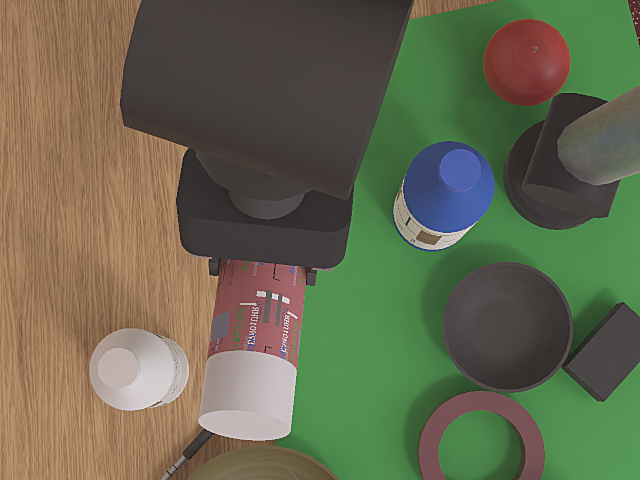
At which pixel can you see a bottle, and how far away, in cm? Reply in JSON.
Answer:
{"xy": [138, 369], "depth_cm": 85.9}

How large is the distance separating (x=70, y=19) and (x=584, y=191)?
500 mm

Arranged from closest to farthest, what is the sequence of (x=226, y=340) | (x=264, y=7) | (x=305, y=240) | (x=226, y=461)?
(x=264, y=7) → (x=305, y=240) → (x=226, y=340) → (x=226, y=461)

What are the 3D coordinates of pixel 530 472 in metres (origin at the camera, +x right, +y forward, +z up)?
(0.183, 1.003, -0.202)

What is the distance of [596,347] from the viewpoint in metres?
1.014

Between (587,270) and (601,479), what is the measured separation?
0.611ft

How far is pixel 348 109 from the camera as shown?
0.534 meters

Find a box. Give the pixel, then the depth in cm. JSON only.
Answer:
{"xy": [606, 353], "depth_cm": 101.4}

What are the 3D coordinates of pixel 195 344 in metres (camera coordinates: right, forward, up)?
(-0.112, 1.043, -0.094)

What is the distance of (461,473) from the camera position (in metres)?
1.027

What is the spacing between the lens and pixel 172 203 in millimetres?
1058

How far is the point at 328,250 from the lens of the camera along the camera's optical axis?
2.327ft

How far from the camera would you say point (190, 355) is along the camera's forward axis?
41.00 inches

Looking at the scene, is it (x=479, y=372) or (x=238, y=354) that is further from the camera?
(x=479, y=372)

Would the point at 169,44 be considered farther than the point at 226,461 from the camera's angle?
No

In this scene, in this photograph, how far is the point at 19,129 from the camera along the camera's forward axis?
3.499ft

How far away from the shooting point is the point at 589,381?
39.80 inches

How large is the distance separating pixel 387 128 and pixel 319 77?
0.538 m

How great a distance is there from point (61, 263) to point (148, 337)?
0.598 ft
